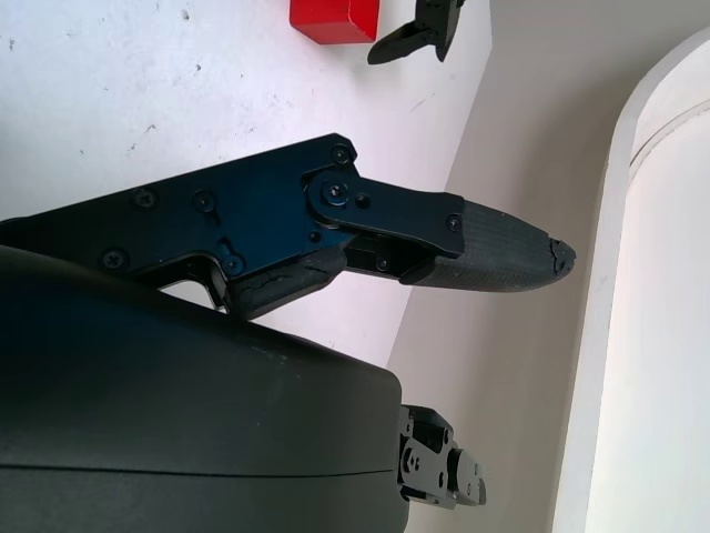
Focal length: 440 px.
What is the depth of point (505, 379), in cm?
74.5
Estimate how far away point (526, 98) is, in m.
0.946
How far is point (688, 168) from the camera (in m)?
0.960
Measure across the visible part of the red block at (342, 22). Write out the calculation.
Actual size ≈ 6.6 cm
Edge pixels: (291, 22), (376, 22)
Size in pixels = 376 − 291 = 85 px
